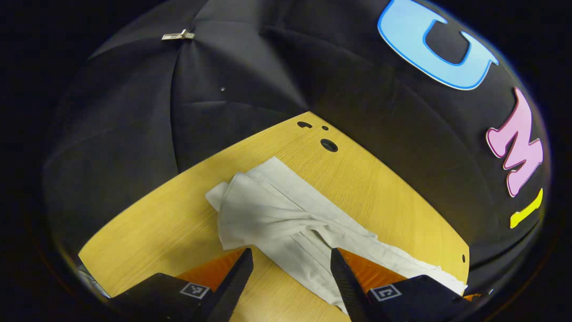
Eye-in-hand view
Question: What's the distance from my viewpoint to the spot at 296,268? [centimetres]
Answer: 18 cm.

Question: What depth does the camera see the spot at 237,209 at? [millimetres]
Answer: 222 mm.

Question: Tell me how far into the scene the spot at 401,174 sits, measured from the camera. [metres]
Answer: 0.49 m.

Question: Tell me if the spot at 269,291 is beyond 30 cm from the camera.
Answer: No.

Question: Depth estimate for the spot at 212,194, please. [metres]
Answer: 0.22 m.

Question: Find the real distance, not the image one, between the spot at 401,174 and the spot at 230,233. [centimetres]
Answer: 57 cm.

